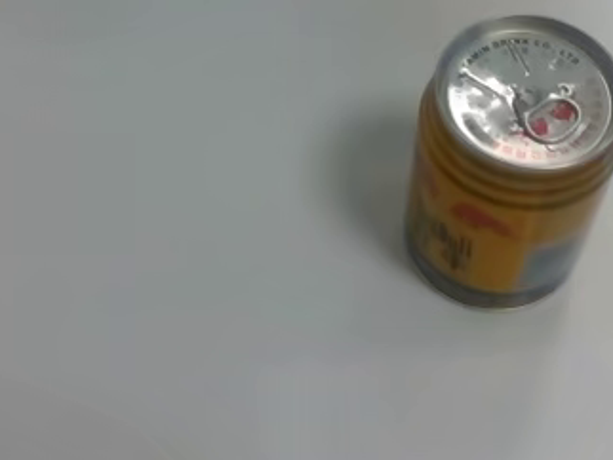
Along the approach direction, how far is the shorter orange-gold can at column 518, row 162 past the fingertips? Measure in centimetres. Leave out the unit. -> 20.3
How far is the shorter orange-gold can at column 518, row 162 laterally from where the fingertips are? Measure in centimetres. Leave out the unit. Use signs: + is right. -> +3.8
